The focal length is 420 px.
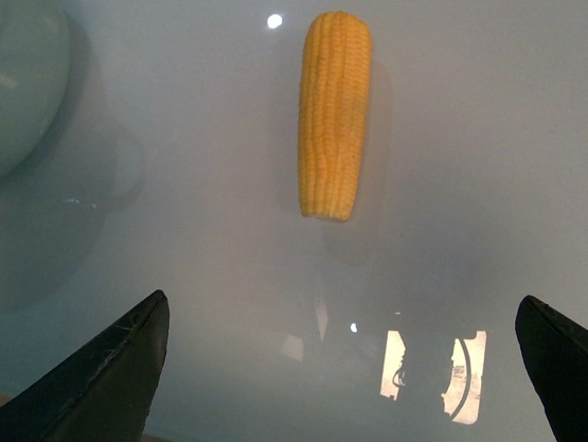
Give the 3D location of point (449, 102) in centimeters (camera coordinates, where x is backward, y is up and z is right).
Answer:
(-32.5, 9.3, 12.2)

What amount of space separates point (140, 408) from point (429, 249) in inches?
10.25

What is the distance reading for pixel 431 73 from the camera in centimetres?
33.2

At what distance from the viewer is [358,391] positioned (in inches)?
12.13

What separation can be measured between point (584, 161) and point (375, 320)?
19.1 cm

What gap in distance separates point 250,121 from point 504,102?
0.205 m

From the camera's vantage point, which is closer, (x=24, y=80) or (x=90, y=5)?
(x=24, y=80)

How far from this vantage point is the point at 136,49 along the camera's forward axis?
40.8 cm

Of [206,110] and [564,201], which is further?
[206,110]

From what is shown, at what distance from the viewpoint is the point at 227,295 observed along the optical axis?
0.343 meters

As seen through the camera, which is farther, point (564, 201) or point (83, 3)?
point (83, 3)

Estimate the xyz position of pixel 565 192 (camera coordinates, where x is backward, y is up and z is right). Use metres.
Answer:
(-0.296, 0.021, 0.196)

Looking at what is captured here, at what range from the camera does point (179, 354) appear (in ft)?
1.133

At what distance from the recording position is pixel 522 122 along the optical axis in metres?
0.310

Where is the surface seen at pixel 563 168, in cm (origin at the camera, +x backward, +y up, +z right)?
(-29.9, 3.9, 19.6)

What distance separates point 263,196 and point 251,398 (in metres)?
0.158

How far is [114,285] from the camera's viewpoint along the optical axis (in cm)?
36.9

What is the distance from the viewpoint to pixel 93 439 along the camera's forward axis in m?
0.072

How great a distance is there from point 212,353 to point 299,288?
0.287 ft

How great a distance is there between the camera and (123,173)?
15.22 inches

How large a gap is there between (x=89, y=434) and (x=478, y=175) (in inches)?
11.94
